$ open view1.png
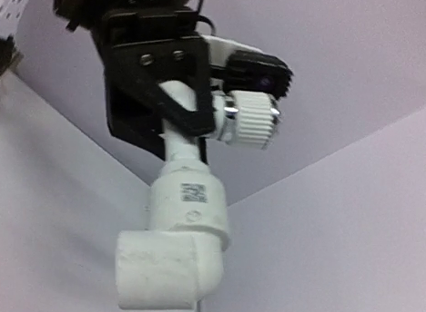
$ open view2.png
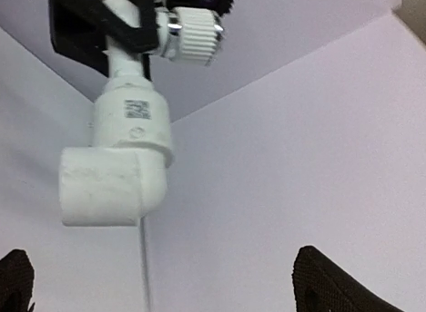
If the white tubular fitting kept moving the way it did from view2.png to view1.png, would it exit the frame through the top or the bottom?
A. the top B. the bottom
B

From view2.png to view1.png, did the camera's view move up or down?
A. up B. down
A

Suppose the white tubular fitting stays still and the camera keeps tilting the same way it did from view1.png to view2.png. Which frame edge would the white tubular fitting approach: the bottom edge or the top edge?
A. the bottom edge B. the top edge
B

